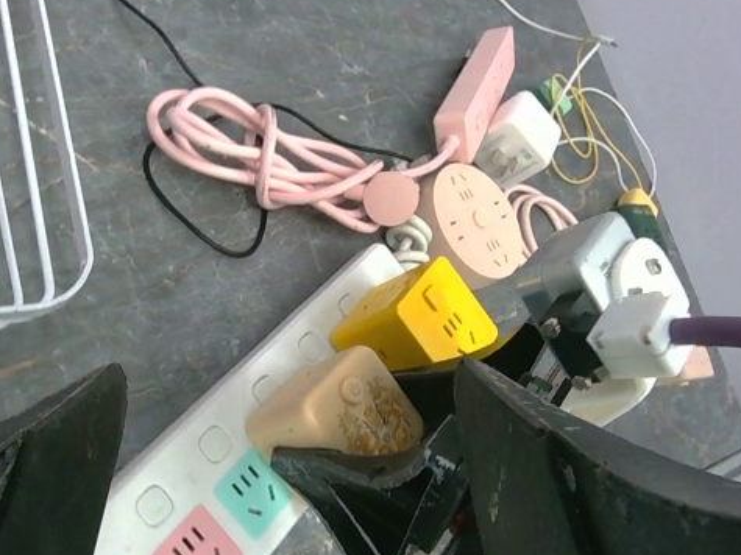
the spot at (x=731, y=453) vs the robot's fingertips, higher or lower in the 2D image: lower
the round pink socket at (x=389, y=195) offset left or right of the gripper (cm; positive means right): 6.7
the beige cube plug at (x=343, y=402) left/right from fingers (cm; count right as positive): 2.5
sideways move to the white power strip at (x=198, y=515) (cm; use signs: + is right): -4.5
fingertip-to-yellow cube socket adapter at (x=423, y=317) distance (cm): 19.2
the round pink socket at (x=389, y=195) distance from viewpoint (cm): 42.7
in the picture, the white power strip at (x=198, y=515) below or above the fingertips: below
